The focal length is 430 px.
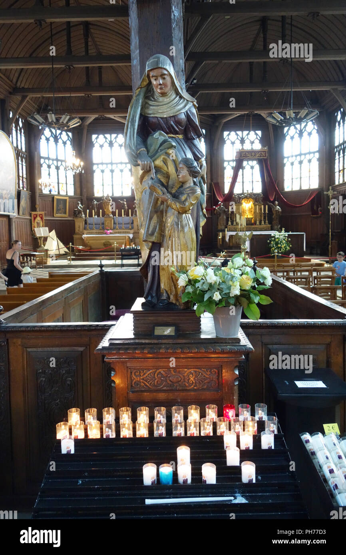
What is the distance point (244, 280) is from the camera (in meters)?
2.65

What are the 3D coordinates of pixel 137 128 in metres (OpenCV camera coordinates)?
(-0.24, -1.03, 2.97)

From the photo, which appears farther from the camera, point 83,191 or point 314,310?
point 83,191

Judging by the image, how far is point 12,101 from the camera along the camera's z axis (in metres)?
15.8

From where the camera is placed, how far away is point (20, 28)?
13.5m

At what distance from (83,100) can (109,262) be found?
971 cm

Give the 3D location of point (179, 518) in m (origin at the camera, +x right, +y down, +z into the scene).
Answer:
(0.03, 1.00, 1.79)

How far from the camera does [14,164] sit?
46.6 feet

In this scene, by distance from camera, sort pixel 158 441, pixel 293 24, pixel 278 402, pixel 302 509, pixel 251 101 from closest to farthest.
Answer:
pixel 302 509, pixel 158 441, pixel 278 402, pixel 293 24, pixel 251 101

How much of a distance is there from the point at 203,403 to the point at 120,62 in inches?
438

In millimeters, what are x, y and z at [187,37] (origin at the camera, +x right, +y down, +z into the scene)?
(415, -6844, 12273)

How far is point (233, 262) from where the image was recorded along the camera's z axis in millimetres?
2771

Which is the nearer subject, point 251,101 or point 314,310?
point 314,310

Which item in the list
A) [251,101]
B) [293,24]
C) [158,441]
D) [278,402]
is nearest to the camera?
[158,441]

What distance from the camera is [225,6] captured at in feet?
30.2

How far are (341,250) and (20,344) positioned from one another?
50.4 ft

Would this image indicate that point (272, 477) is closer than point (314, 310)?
Yes

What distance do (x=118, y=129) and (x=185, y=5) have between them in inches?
497

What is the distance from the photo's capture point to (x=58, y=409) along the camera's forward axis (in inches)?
135

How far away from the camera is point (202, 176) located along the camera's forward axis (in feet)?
10.3

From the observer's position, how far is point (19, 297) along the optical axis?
5.93 metres

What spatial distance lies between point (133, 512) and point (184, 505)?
222 millimetres

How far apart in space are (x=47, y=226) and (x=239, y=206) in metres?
8.50
